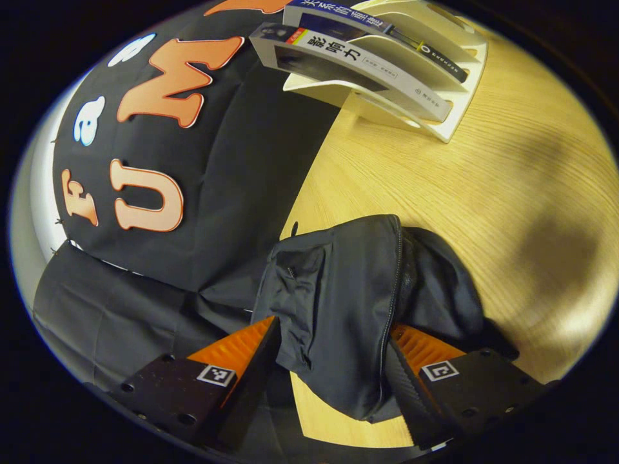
pixel (441, 157) depth value ... 196 mm
depth at pixel (236, 124) ... 515 mm
camera range to pixel (362, 147) ... 373 mm
shallower of pixel (443, 354) and pixel (201, 284) ... Pixel (443, 354)
pixel (362, 147) ↔ pixel (443, 354) distance ... 403 mm
pixel (430, 206) depth ... 204 mm
